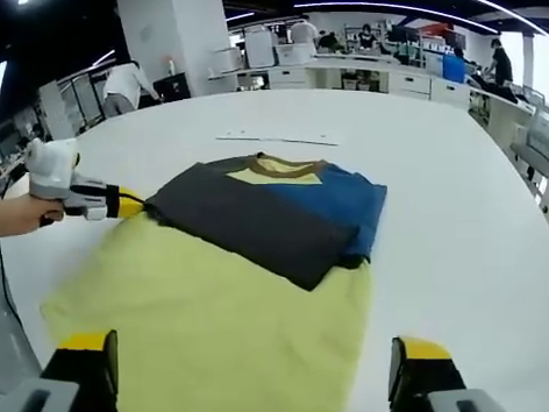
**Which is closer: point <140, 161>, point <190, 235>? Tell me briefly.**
Measured from the camera, the closer of point <140, 161> and point <190, 235> is point <190, 235>.

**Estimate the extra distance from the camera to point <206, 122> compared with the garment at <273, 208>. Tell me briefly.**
The difference in camera distance, point <206, 122> minus the garment at <273, 208>, is 404 millimetres.

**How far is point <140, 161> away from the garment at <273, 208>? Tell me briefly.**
From point <140, 161> to the garment at <273, 208> it is 441 millimetres.

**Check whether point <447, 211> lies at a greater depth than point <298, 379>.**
yes

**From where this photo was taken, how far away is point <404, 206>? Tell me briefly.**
From the lens, point <404, 206> is about 302 millimetres away.

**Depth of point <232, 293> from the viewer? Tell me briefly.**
Point <232, 293> sits 220 millimetres from the camera.

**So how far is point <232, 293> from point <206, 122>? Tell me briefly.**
The straight-line distance between point <232, 293> and point <206, 122> is 625 millimetres.

